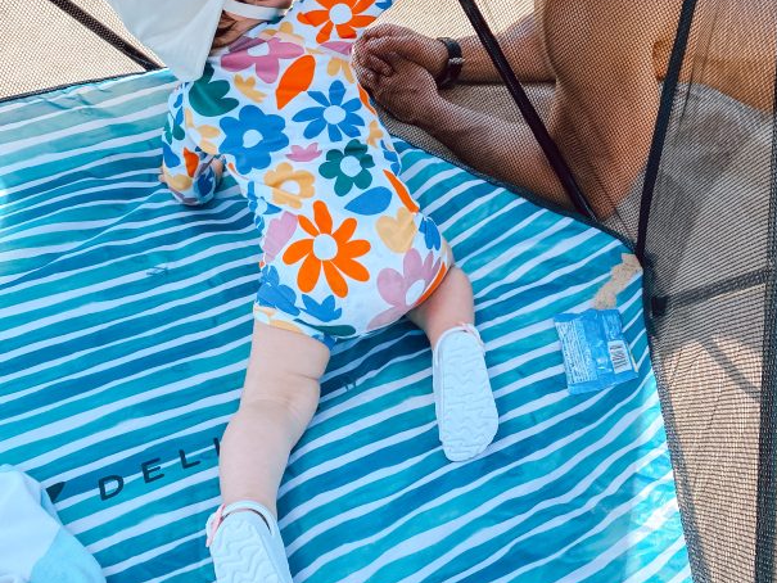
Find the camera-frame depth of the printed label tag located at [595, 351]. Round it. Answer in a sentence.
The depth of the printed label tag located at [595, 351] is 1.8 meters.
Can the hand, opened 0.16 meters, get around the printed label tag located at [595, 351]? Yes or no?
yes
